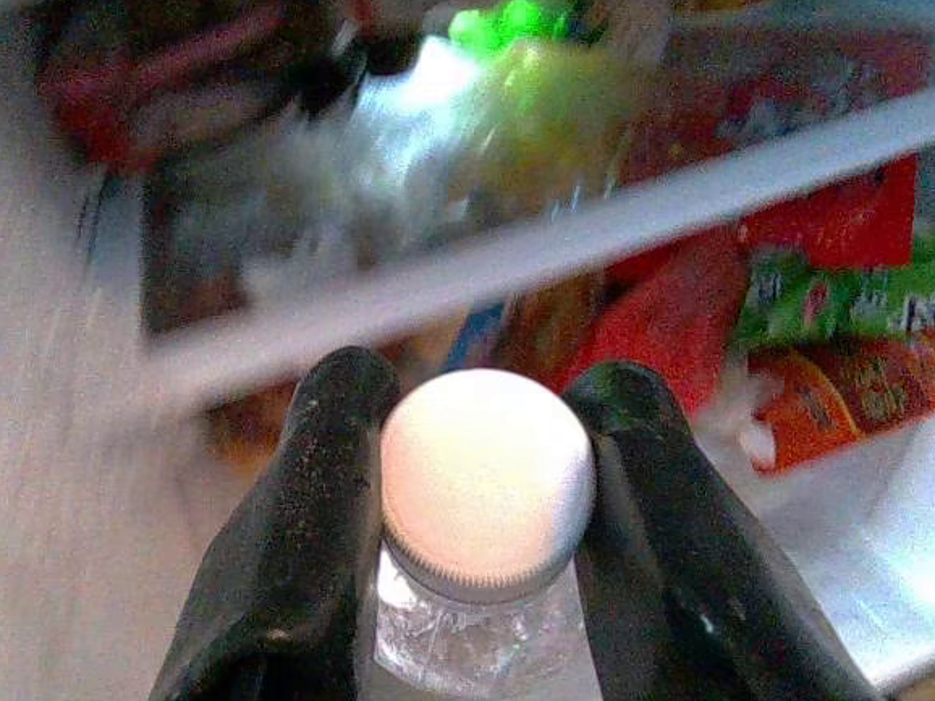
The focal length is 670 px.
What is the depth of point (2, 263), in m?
0.205
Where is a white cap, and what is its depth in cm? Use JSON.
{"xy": [489, 471], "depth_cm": 8.1}
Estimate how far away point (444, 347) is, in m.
0.455
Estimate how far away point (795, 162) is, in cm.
35.0
